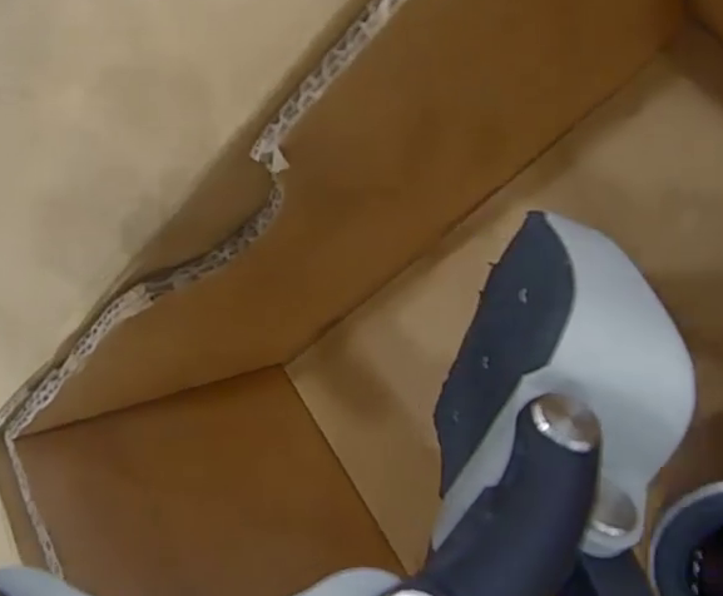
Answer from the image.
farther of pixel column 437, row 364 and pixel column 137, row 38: pixel column 437, row 364
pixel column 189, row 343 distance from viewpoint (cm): 19.3
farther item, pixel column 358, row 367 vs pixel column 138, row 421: pixel column 358, row 367
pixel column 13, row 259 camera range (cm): 15.3
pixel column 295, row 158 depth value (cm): 12.6
